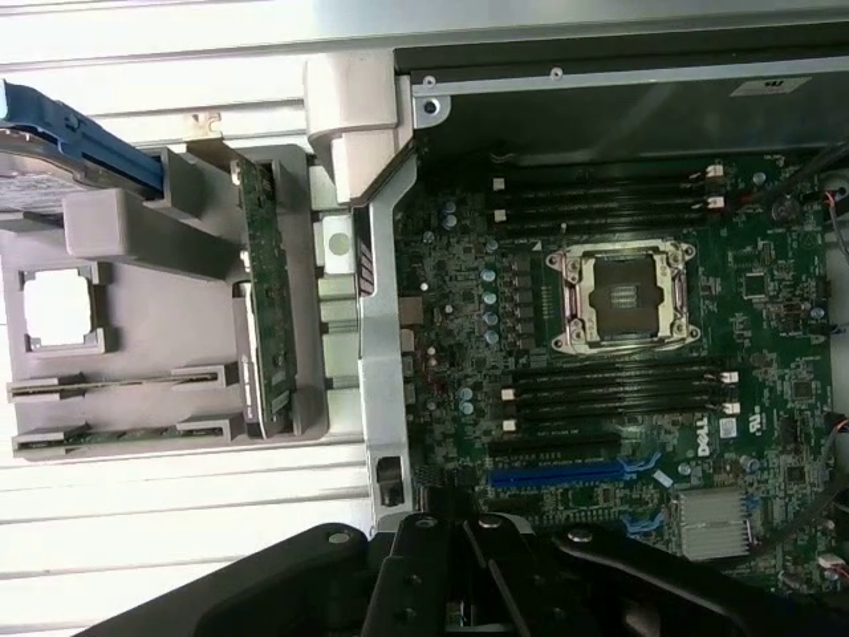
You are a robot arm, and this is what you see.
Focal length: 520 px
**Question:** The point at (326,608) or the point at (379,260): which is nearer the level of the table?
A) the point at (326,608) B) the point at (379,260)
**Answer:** B

